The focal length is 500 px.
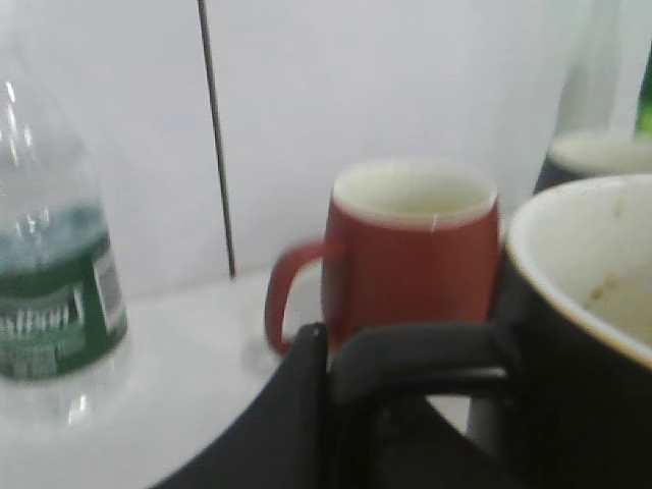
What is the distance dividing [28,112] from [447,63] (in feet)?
0.817

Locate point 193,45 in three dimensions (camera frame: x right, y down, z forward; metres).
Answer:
(-0.070, -0.094, 0.263)

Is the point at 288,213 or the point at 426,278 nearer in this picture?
the point at 426,278

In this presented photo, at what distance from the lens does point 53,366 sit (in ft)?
0.671

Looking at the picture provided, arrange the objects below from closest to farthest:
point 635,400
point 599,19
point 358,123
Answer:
point 635,400 → point 358,123 → point 599,19

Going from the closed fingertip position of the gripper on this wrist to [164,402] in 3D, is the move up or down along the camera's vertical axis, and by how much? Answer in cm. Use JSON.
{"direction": "down", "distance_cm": 4.4}

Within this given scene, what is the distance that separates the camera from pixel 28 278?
0.190 m

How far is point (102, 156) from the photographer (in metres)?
0.266

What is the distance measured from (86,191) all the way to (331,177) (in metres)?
0.162

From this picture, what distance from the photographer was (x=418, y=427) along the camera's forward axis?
76 millimetres

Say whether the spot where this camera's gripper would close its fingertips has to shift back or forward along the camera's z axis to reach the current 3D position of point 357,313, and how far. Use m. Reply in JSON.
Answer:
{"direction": "forward", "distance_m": 0.108}

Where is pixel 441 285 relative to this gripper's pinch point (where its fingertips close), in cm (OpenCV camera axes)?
(4.5, -1.0, 8.9)

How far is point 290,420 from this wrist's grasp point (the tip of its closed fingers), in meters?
0.043

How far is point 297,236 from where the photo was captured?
0.338 metres

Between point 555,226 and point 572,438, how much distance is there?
0.043m

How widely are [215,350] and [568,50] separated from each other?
32.7 centimetres

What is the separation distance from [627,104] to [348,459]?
44.5 cm

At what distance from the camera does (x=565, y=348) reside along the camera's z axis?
69mm

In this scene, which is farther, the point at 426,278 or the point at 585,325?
the point at 426,278

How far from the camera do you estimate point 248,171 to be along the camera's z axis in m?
0.304

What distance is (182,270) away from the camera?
31.1cm

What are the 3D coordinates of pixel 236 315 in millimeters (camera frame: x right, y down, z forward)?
(-51, 52, 287)

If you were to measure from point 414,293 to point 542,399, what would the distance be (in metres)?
0.138

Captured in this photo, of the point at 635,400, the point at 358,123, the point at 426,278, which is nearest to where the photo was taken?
the point at 635,400

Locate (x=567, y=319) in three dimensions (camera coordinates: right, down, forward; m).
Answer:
(0.033, 0.013, 0.068)

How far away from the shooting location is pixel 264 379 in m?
0.239

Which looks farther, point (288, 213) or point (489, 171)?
point (489, 171)
